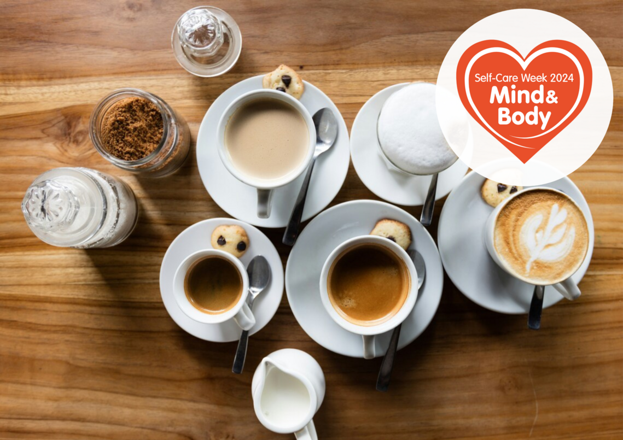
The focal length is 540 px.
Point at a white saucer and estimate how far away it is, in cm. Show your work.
Pixel: (319, 252)
Edge pixels: (285, 279), (442, 269)
Size in pixels = √((442 - 285)² + (279 - 269)²) = 157 px
Actual size ≈ 14.5 cm
Depth = focal length · actual size / size in pixels = 540 · 14.5 / 157 = 49.9 cm
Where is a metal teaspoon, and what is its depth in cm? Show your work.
Pixel: (396, 332)
Edge pixels: (380, 389), (421, 254)
Size in pixels = √((421 - 380)² + (389 - 254)²) = 141 px
Actual size ≈ 13.2 cm
Depth = focal length · actual size / size in pixels = 540 · 13.2 / 141 = 50.6 cm
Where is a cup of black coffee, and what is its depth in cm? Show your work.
Pixel: (368, 287)
Edge pixels: (368, 235), (368, 358)
Size in pixels = 358 - 235 = 123 px
Actual size ≈ 11.4 cm
Depth = focal length · actual size / size in pixels = 540 · 11.4 / 123 = 50.0 cm
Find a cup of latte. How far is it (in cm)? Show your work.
Pixel: (267, 141)
Edge pixels: (264, 217), (268, 89)
Size in pixels = √((268 - 264)² + (217 - 89)²) = 128 px
Actual size ≈ 11.5 cm
Depth = focal length · actual size / size in pixels = 540 · 11.5 / 128 = 48.5 cm
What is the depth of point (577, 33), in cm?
52.9
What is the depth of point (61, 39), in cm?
53.8
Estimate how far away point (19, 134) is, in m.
0.542
